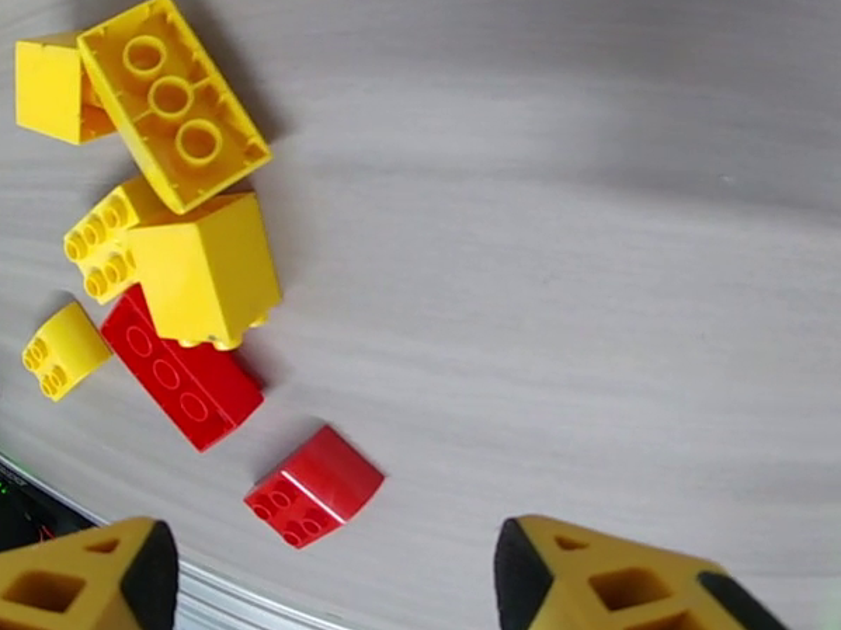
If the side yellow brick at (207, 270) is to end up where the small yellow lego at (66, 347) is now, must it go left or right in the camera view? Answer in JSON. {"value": "left"}
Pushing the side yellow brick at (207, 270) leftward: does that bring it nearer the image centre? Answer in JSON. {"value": "no"}
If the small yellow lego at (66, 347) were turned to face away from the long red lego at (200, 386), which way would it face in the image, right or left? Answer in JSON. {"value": "left"}
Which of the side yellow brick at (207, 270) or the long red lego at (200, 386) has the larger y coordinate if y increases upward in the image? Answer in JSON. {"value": "the side yellow brick"}
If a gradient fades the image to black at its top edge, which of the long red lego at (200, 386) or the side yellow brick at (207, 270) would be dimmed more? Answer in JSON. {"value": "the side yellow brick"}
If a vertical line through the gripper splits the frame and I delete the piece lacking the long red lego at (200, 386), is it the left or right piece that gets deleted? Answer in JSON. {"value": "right"}
